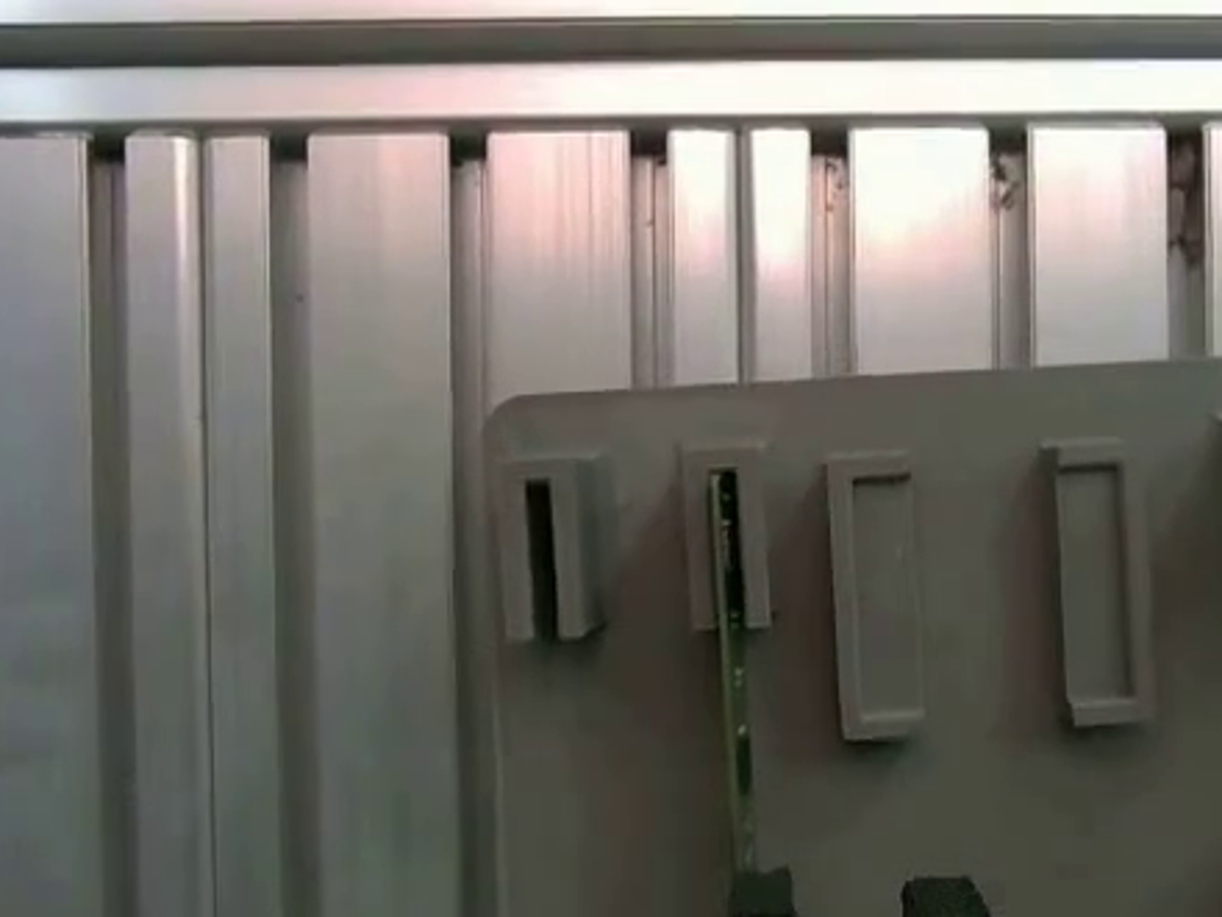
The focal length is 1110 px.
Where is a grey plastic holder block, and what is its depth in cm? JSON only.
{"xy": [879, 632], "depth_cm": 22.7}
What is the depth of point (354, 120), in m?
0.24
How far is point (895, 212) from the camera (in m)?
0.24
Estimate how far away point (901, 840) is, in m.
0.23
